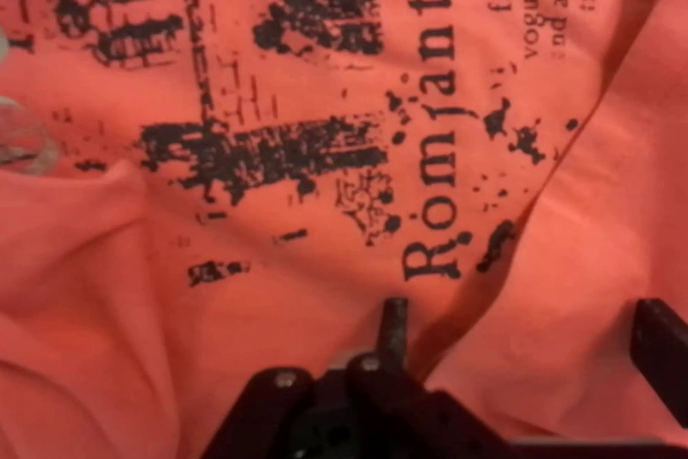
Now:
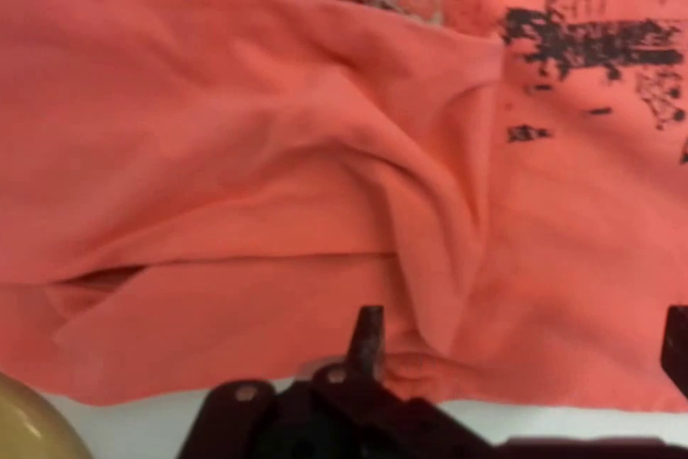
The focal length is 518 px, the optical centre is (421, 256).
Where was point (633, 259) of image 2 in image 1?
hidden
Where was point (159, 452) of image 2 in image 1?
out of view
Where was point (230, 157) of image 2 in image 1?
out of view
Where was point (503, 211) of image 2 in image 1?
hidden
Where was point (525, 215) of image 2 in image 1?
hidden
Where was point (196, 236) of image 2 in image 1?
out of view
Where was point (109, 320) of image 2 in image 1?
out of view
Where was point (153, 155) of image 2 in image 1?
out of view
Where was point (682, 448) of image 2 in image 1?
on the gripper
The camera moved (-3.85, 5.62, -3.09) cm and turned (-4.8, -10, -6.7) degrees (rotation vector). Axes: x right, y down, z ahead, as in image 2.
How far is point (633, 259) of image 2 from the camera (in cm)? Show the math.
Match in image 1: hidden, so can't triangulate
Depth by eye: about 21.1 cm
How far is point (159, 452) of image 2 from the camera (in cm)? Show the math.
Match in image 1: out of view, so can't triangulate
Depth by eye: about 24.8 cm
